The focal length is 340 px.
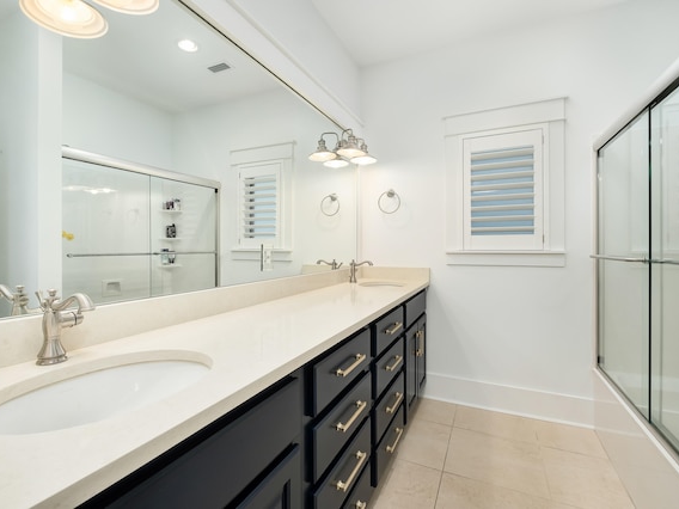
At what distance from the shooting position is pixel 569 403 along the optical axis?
2.23 metres

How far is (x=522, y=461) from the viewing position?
1824 millimetres

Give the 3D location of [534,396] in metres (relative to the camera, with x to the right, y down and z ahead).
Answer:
(1.32, 0.96, 2.31)

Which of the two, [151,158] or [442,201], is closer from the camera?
[151,158]

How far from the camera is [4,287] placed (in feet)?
2.52

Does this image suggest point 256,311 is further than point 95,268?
Yes

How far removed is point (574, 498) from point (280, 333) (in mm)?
1607

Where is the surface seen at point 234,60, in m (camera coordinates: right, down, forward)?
(-0.47, -0.87, 1.49)

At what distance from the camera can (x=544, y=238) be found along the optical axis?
2263mm

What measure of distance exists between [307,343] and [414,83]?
2414 mm

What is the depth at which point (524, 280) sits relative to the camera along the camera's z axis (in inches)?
91.8

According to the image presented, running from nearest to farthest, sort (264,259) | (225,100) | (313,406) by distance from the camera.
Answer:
(313,406)
(225,100)
(264,259)

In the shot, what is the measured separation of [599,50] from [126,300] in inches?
115

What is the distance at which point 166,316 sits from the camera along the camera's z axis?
45.3 inches

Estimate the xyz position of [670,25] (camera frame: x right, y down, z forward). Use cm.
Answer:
(193, -134, 202)

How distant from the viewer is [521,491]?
1.60 metres

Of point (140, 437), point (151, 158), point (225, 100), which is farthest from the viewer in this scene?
point (225, 100)

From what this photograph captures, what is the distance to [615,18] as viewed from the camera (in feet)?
6.94

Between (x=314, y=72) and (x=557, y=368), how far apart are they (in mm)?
2488

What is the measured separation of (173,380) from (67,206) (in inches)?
21.9

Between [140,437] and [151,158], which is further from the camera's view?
[151,158]

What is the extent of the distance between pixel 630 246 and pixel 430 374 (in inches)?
58.9

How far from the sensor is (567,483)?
1665mm
